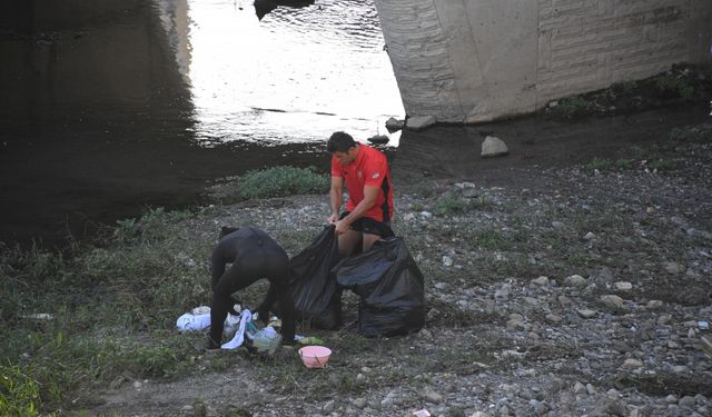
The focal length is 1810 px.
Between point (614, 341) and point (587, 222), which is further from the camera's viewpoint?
point (587, 222)

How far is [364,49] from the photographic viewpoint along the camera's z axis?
3850 cm

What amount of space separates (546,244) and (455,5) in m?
10.00

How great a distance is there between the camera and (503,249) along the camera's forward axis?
711 inches

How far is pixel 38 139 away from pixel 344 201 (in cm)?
682

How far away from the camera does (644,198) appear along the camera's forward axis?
70.8ft

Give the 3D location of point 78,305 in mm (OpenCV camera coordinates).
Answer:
(-2421, 844, 15742)

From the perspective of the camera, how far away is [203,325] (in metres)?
14.3

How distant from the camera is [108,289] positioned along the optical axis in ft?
53.5

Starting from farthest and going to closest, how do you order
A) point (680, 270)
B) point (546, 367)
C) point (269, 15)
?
1. point (269, 15)
2. point (680, 270)
3. point (546, 367)

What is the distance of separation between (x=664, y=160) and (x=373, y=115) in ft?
24.0

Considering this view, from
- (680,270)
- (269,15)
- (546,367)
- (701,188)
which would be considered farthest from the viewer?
(269,15)

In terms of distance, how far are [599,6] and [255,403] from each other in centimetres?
1899

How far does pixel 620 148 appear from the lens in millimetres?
27156

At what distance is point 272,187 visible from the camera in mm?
22516

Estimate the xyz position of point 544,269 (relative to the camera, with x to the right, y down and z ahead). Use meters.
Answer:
(1.77, 0.57, 16.91)

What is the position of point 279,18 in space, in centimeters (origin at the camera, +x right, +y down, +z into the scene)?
(-184, -459, 4359)

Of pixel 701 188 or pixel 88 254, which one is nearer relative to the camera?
pixel 88 254

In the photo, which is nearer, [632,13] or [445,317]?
[445,317]

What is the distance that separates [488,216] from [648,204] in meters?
2.12

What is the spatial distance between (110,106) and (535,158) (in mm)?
7651

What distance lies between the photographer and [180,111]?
1187 inches

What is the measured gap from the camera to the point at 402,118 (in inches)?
1203
